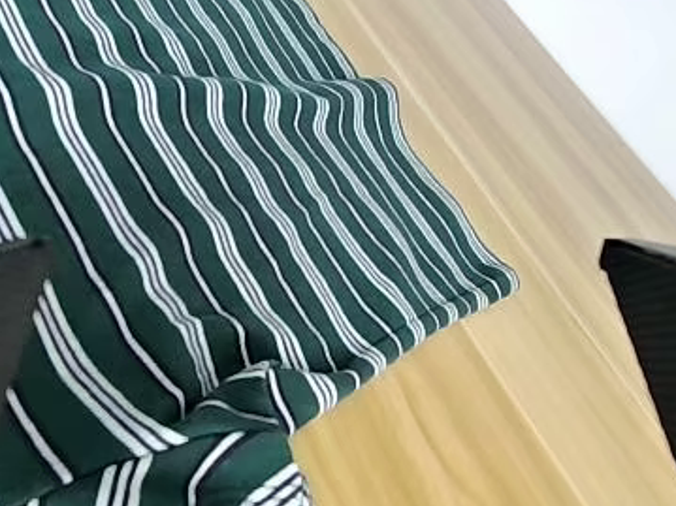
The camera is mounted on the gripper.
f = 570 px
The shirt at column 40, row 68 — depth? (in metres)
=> 0.205 metres, roughly.
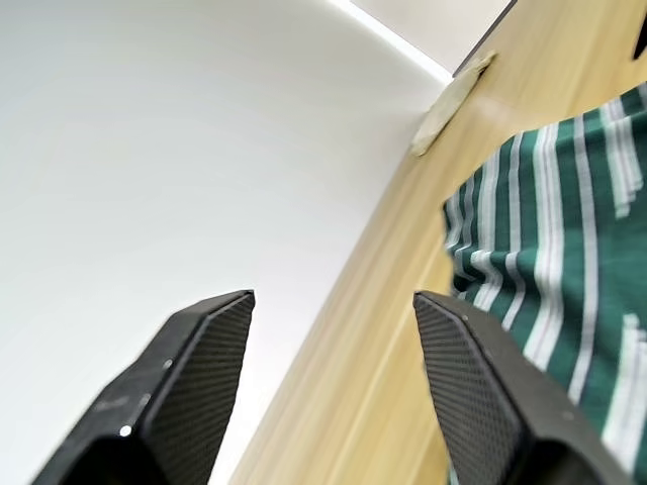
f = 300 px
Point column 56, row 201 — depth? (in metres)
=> 0.602 metres, roughly.
